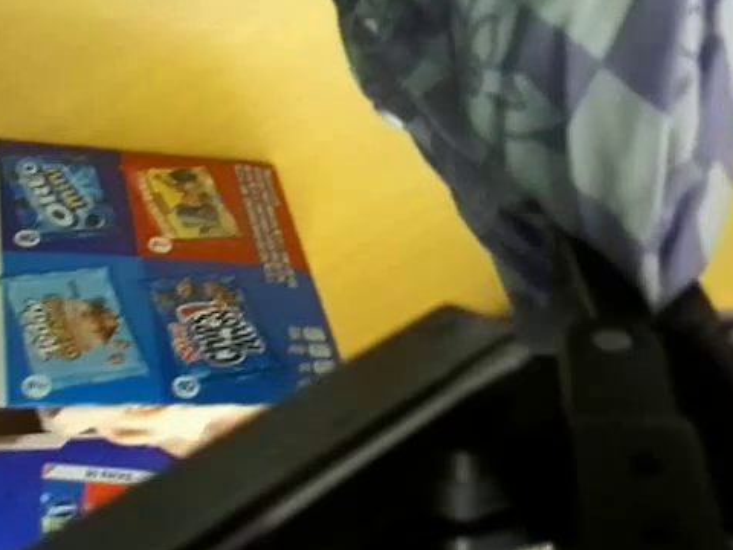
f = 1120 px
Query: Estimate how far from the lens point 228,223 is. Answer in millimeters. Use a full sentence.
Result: Point 228,223 lies at roughly 757 millimeters from the camera.
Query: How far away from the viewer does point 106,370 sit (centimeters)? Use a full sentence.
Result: The camera is separated from point 106,370 by 63.7 centimeters.
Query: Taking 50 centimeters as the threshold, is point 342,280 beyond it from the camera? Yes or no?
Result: Yes
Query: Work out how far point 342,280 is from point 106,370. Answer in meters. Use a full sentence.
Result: The straight-line distance between point 342,280 and point 106,370 is 0.310 meters.
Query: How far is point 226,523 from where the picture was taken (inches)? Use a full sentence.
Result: Point 226,523 lies at roughly 3.9 inches from the camera.
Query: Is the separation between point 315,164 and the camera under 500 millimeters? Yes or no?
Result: No
